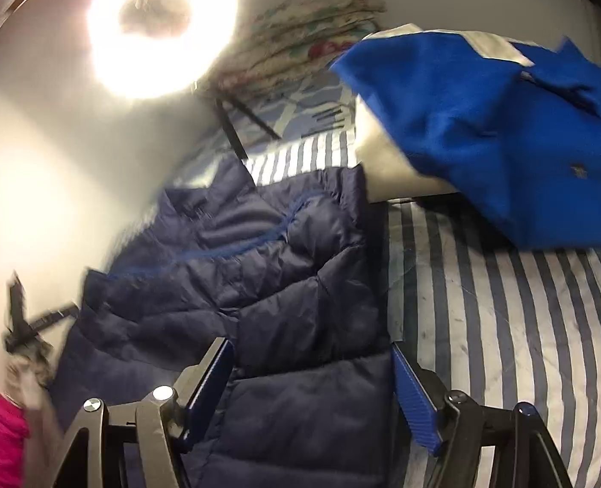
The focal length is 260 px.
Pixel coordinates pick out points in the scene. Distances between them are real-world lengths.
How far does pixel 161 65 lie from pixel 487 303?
1.757 feet

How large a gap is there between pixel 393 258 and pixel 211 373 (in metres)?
0.180

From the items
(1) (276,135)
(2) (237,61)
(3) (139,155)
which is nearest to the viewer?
(1) (276,135)

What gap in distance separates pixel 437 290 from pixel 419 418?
0.139m

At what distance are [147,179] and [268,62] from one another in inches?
24.53

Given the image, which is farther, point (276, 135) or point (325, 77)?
point (325, 77)

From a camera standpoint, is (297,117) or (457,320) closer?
(457,320)

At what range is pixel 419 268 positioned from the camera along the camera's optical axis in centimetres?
20.3

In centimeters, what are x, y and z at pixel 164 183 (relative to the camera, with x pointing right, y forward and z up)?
(-44.8, 77.6, 20.9)

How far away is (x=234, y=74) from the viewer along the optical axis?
0.911m

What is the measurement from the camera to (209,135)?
2.991 ft

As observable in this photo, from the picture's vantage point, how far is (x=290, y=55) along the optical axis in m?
0.804

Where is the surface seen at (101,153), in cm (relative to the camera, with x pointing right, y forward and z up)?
(-55.7, 55.5, 26.9)

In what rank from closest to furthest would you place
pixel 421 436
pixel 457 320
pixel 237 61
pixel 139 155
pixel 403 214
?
pixel 421 436 < pixel 457 320 < pixel 403 214 < pixel 139 155 < pixel 237 61

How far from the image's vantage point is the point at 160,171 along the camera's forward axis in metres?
0.762

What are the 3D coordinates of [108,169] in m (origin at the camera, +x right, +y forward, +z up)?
(-0.539, 0.581, 0.224)

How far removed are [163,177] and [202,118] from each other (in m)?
0.352

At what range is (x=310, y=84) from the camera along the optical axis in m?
0.740

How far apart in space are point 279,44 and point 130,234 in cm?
83.1

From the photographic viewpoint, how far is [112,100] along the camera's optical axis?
0.567m

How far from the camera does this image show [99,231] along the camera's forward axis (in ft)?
1.810

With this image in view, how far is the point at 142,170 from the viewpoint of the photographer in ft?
2.277

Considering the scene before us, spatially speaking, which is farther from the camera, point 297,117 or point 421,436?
point 297,117
